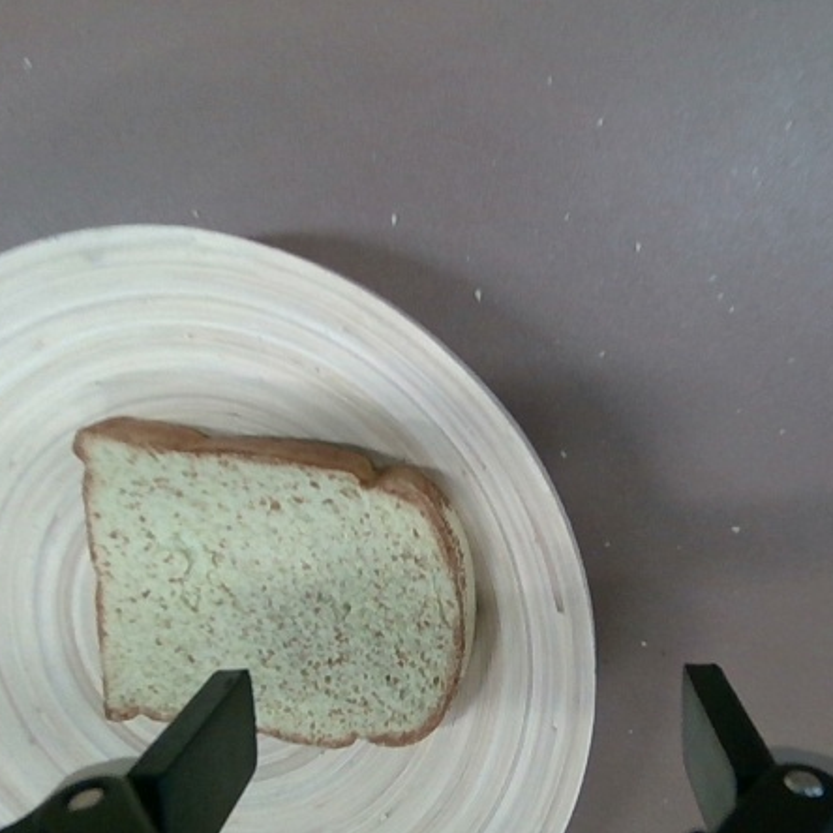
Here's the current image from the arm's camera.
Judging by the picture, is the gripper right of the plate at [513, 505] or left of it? left
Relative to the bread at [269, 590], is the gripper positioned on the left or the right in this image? right
